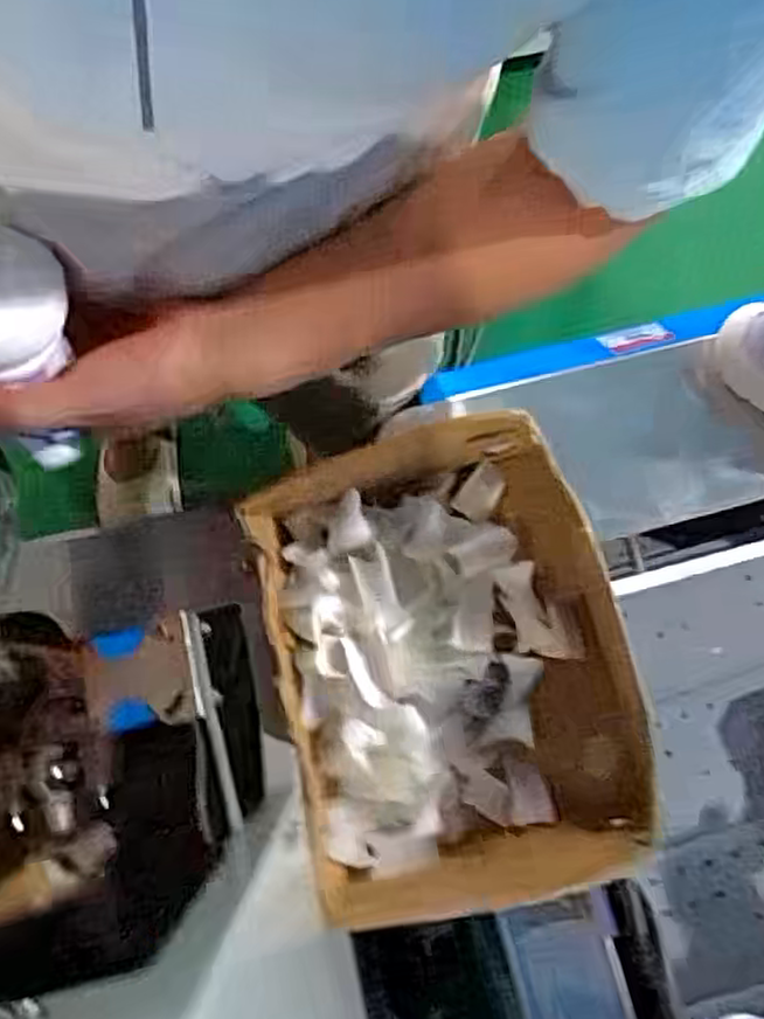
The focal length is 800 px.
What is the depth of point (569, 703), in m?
0.54
